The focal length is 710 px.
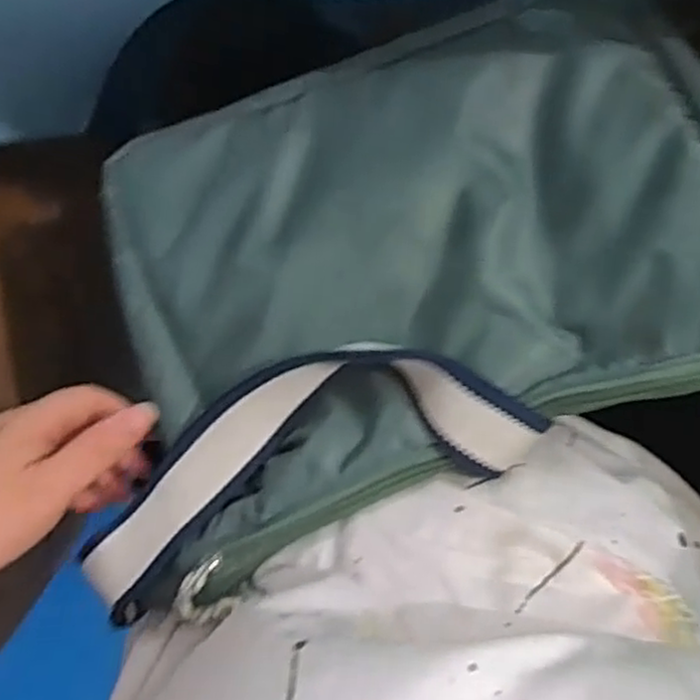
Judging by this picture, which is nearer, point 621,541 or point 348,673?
point 348,673

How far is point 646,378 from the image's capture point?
33.8cm

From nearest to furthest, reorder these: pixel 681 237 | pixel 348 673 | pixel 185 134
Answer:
pixel 348 673 < pixel 681 237 < pixel 185 134

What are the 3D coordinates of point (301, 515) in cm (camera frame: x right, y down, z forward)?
(-2.1, 8.2, 35.7)

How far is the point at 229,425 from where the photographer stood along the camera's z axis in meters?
0.383

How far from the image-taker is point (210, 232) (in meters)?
0.407

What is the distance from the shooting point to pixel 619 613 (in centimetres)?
32.4

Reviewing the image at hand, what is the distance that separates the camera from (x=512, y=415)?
0.348 m

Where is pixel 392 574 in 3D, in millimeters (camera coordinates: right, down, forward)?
(22, 106, 334)

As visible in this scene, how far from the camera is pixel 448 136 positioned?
39.1cm

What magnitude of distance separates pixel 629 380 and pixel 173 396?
0.241m

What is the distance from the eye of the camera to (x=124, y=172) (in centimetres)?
42.2

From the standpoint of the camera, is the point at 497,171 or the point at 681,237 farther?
the point at 497,171

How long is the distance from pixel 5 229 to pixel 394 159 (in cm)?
43.9

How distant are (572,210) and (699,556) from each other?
0.209 meters

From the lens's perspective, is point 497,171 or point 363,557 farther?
point 497,171

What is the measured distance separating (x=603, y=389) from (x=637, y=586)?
0.099 meters

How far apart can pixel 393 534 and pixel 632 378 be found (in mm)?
143

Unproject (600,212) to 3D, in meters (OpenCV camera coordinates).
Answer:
(0.132, -0.072, 0.359)

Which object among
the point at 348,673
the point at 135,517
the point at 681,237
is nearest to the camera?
the point at 348,673

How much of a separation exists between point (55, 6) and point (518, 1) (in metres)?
0.276

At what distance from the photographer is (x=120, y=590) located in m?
0.372

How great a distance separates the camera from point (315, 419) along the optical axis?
1.265 feet
